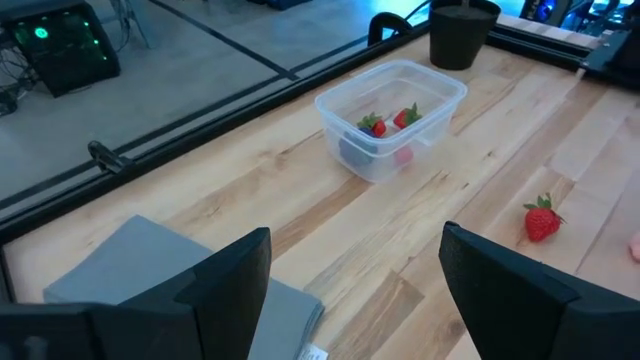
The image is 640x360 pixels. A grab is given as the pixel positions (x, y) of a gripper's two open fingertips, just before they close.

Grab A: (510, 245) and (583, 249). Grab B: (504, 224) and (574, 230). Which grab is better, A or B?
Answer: B

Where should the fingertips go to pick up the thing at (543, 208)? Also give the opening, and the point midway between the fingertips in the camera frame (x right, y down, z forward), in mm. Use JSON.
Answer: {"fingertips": [[520, 198], [557, 248]], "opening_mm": 68, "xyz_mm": [237, 43, 355]}

